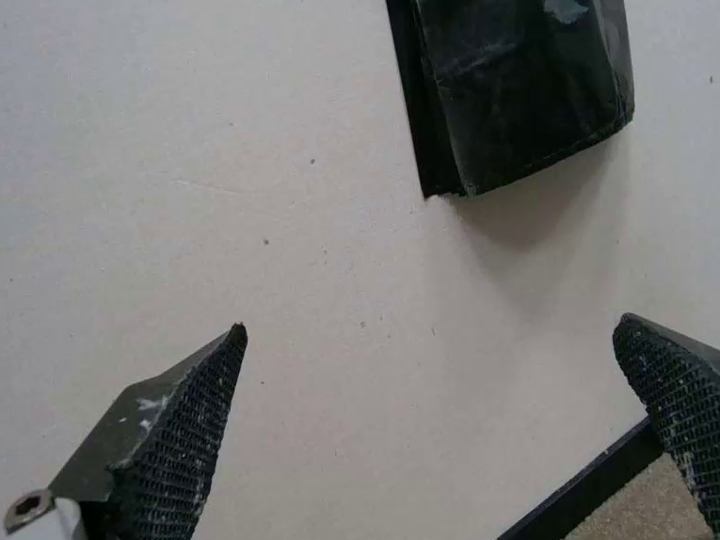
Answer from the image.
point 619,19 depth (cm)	50.6
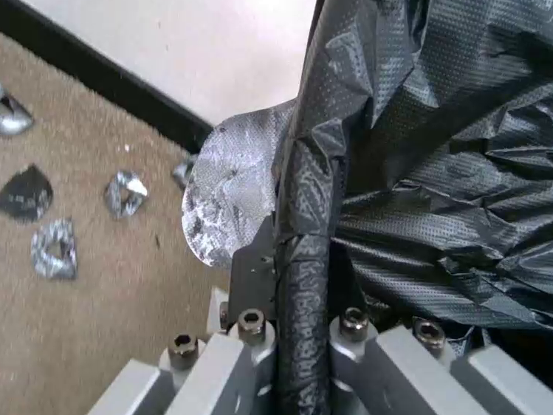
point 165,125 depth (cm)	55.5
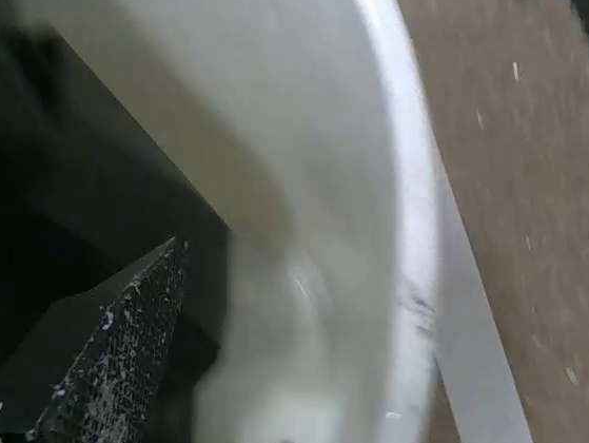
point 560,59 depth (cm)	43.9
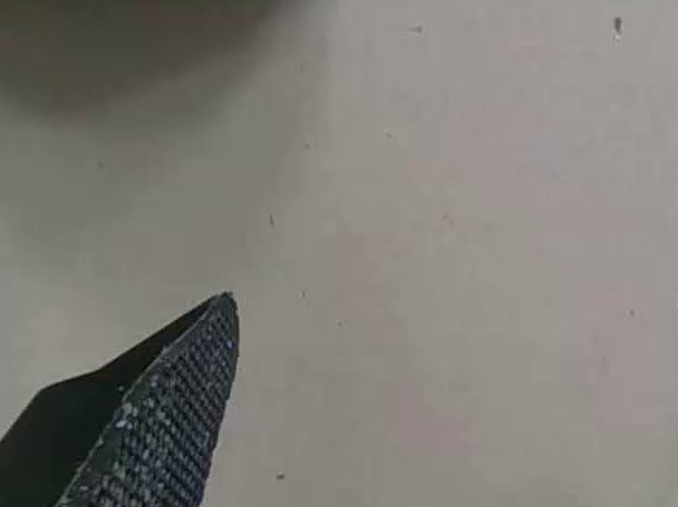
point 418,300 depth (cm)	53.0
